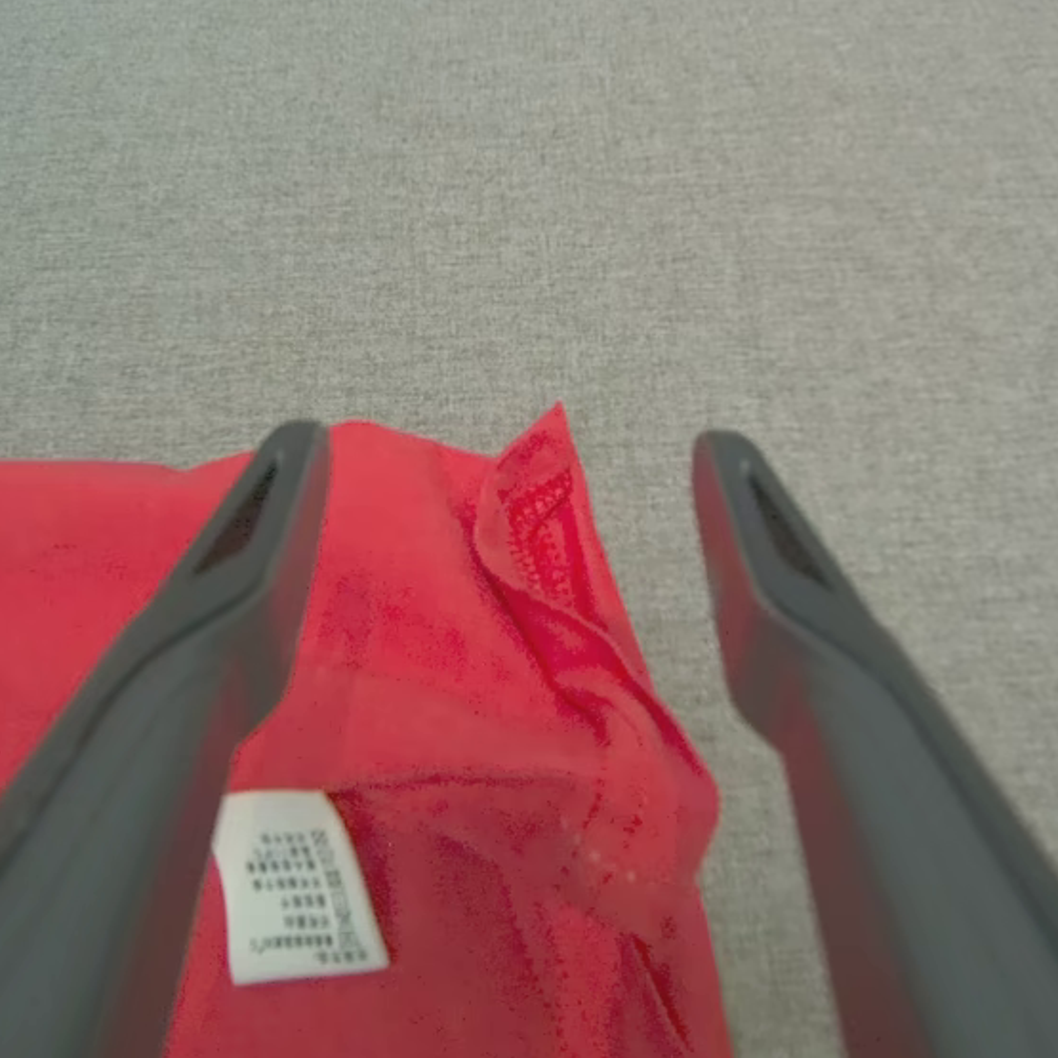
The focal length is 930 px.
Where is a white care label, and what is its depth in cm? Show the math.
Location: (290, 881)
Edges: (284, 791), (310, 976)
Span in pixels = √((310 - 284)² + (976 - 791)²) = 187 px
Real span ≈ 2.9 cm
Depth = focal length × real span / span in pixels = 930 × 2.9 / 187 = 14.4 cm
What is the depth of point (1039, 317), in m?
0.208
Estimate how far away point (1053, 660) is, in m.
0.172
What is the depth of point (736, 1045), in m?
0.146
